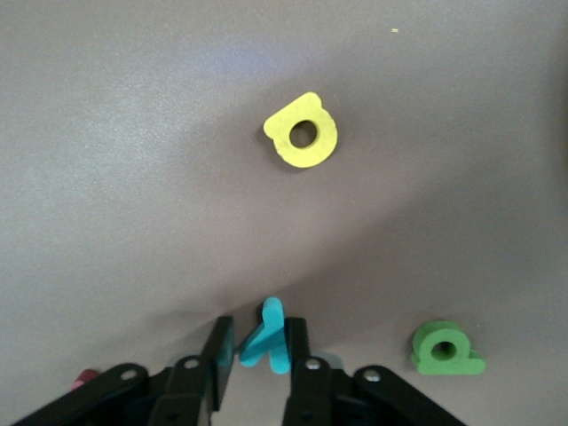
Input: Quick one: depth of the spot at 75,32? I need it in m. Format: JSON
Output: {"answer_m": 0.128}
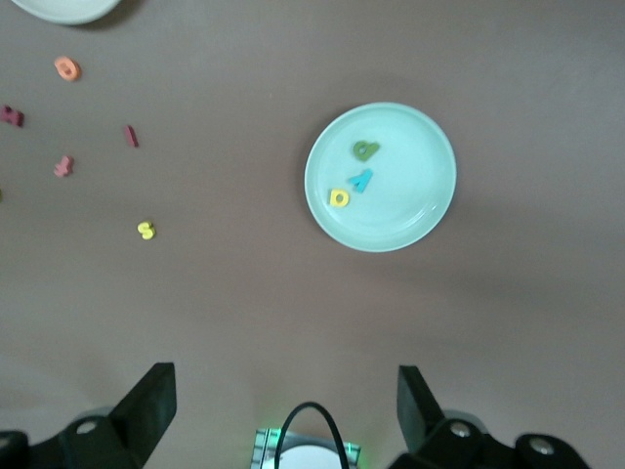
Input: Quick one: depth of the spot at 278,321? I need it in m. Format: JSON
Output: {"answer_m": 0.615}
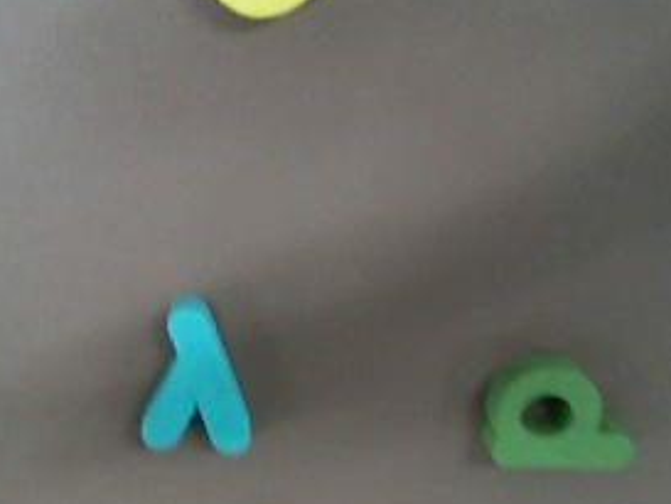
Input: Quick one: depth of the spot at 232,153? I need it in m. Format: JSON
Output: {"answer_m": 0.195}
